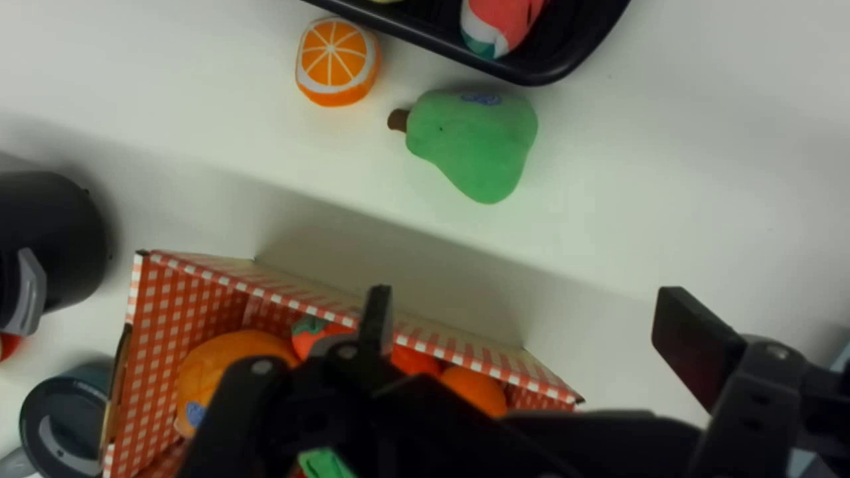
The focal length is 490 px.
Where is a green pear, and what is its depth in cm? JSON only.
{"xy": [477, 139], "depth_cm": 27.9}
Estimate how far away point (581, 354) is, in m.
0.352
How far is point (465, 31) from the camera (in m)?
0.273
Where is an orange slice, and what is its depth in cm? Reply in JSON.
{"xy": [336, 59], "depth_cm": 30.1}
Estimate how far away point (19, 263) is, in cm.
31.2
